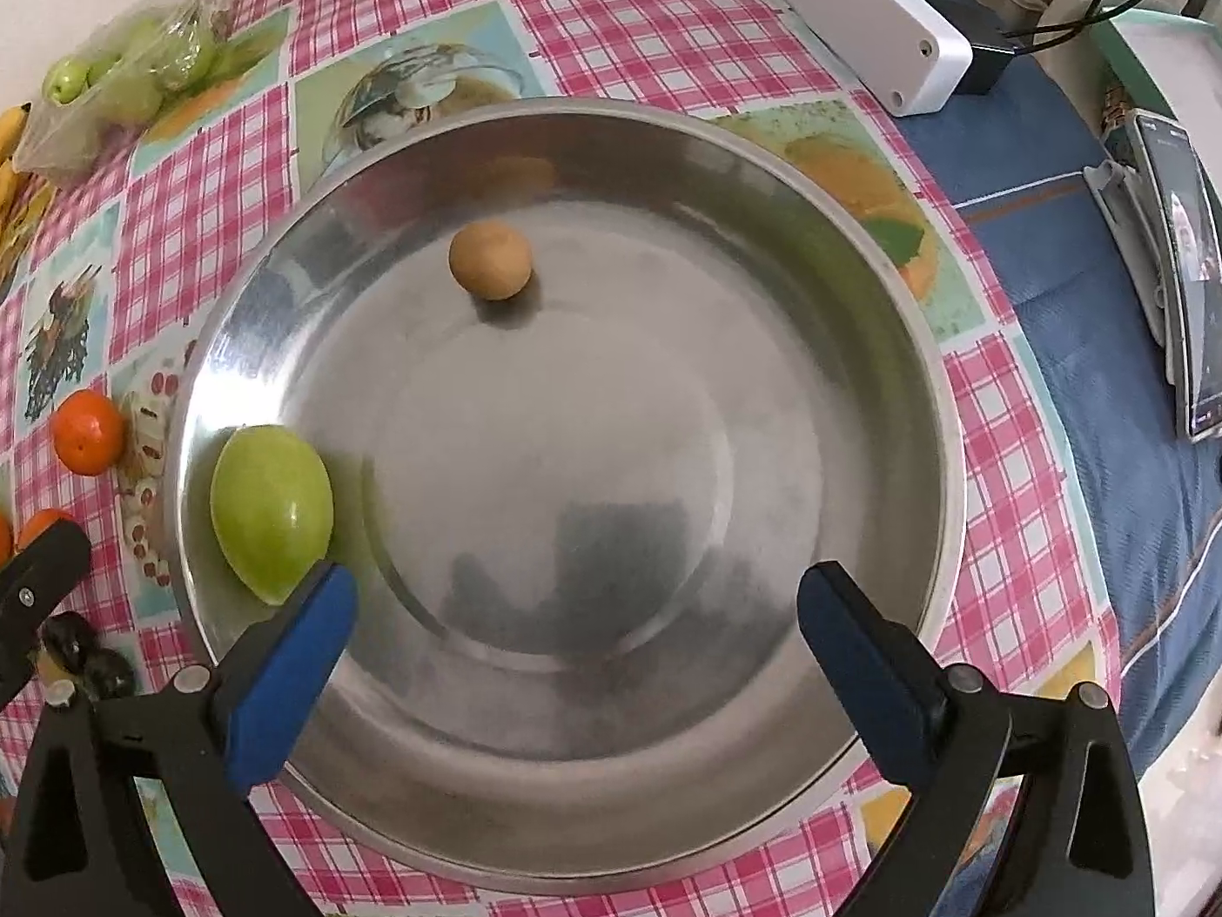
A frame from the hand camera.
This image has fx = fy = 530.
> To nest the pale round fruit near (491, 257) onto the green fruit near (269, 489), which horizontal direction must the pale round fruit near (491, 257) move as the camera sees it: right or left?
left
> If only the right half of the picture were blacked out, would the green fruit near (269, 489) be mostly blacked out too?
no
